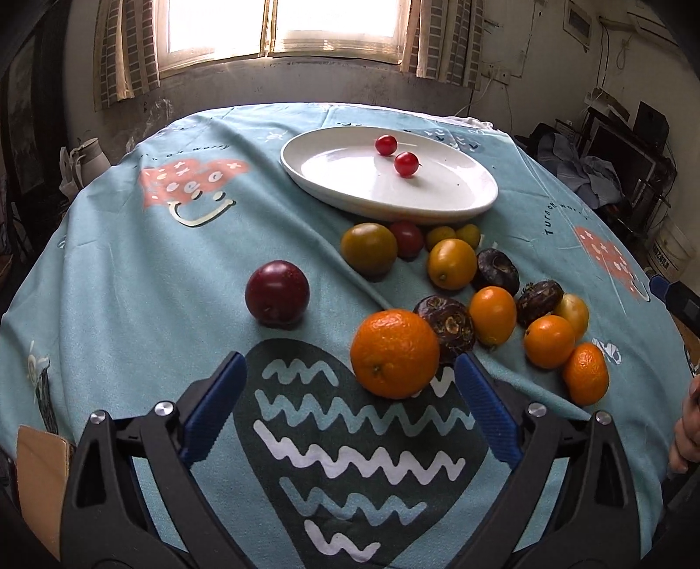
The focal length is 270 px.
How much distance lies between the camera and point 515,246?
241 millimetres

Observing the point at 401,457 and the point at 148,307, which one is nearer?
the point at 401,457

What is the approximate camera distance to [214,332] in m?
0.150

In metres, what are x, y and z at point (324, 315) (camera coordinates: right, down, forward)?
(-0.017, 0.025, 0.172)

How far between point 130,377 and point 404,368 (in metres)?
0.159

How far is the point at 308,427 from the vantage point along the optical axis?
4.76 inches

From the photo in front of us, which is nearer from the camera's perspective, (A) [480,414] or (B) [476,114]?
(A) [480,414]

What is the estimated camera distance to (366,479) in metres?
0.103

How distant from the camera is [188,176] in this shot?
0.268m

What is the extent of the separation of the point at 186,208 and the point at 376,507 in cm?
29.0

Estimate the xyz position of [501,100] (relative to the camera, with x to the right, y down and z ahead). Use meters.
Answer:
(0.746, -0.872, 0.958)

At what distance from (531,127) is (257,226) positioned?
1.544 meters

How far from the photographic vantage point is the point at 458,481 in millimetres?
100

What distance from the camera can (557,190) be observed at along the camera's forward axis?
1.192 ft

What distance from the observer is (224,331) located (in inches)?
5.98

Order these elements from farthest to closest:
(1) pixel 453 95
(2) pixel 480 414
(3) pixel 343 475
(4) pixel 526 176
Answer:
(1) pixel 453 95, (4) pixel 526 176, (3) pixel 343 475, (2) pixel 480 414

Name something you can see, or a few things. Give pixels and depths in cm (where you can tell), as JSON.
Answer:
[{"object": "white plate", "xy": [460, 201]}, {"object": "big orange", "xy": [395, 353], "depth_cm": 11.8}, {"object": "dark red plum", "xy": [277, 293], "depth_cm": 14.7}, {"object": "green tomato", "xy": [369, 247], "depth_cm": 18.2}, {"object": "cloth", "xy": [131, 272], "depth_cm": 16.7}]

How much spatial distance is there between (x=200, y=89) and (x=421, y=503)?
1299mm
